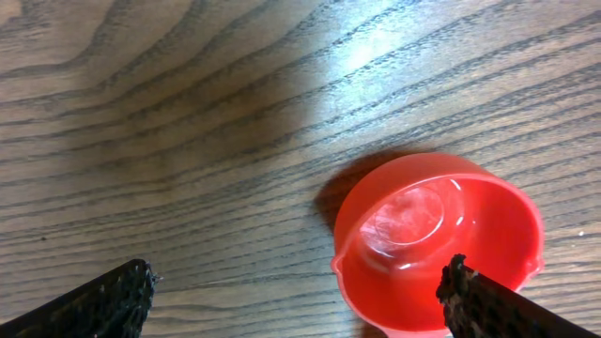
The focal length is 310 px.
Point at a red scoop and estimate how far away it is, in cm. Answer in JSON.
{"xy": [437, 238], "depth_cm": 12.4}
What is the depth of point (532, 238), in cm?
9.4
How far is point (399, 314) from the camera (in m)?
0.11
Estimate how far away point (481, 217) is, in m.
0.11
